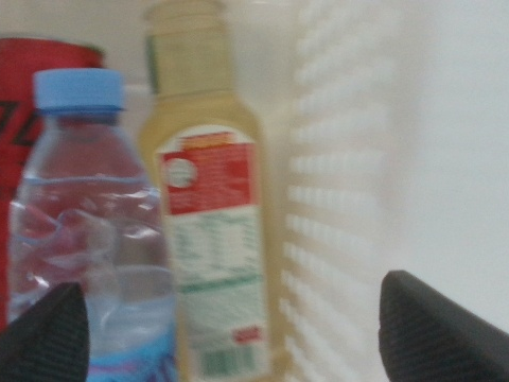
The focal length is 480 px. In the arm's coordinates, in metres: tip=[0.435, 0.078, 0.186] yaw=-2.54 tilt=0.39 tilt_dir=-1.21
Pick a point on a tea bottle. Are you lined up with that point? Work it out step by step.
Tea bottle: at (206, 212)
Going straight down, the gripper lands at: (212, 264)
Gap right in the picture: about -0.001 m
Gap up in the picture: about 0.023 m
Picture right, in the arm's axes = (cos(yaw), sin(yaw)) = (cos(-2.54), sin(-2.54)) = (-0.824, -0.566)
Picture up, in the arm's axes = (-sin(yaw), cos(yaw)) = (0.566, -0.824)
Move = gap right * picture right + gap up * picture up = -0.001 * (-0.824, -0.566) + 0.023 * (0.566, -0.824) = (0.014, -0.018) m
New position = tip + move = (0.435, 0.078) + (0.014, -0.018) = (0.449, 0.060) m
Length of the move = sqrt(0.014^2 + (-0.018)^2) = 0.023 m
Lined up (within 0.02 m)? 0.023 >= 0.02, so no
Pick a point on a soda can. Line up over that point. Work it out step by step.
Soda can: at (4, 126)
Going straight down, the gripper lands at: (212, 264)
Gap right in the picture: about -0.091 m
Gap up in the picture: about 0.065 m
Picture right, in the arm's axes = (cos(yaw), sin(yaw)) = (cos(-2.54), sin(-2.54)) = (-0.824, -0.566)
Picture up, in the arm's axes = (-sin(yaw), cos(yaw)) = (0.566, -0.824)
Move = gap right * picture right + gap up * picture up = -0.091 * (-0.824, -0.566) + 0.065 * (0.566, -0.824) = (0.112, -0.002) m
New position = tip + move = (0.435, 0.078) + (0.112, -0.002) = (0.547, 0.076) m
Length of the move = sqrt(0.112^2 + (-0.002)^2) = 0.112 m
Lined up before moving (within 0.02 m)? 0.112 >= 0.02, so no
